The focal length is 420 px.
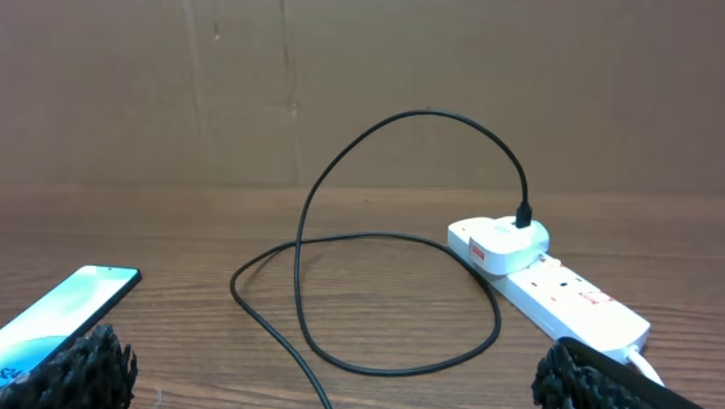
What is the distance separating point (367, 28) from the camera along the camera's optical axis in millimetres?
554

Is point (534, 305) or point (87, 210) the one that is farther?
point (87, 210)

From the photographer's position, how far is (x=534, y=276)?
1.264ft

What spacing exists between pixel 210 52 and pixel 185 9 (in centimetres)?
6.3

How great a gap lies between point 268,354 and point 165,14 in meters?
0.49

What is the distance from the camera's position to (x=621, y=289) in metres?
0.41

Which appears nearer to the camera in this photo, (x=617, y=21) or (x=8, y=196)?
(x=617, y=21)

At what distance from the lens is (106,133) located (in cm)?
65.7

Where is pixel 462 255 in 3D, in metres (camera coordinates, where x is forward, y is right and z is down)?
(0.456, 0.107, 0.055)

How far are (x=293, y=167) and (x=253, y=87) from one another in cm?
13.0

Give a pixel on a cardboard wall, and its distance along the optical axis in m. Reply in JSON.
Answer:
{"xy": [349, 76], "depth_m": 0.582}

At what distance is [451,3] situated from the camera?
531mm

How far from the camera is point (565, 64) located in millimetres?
546

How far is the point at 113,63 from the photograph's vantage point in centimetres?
60.9

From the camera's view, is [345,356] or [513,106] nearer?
[345,356]

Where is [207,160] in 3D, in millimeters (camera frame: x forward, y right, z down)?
(658, -245, -69)

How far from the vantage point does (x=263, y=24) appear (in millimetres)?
565

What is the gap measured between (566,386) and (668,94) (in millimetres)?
599
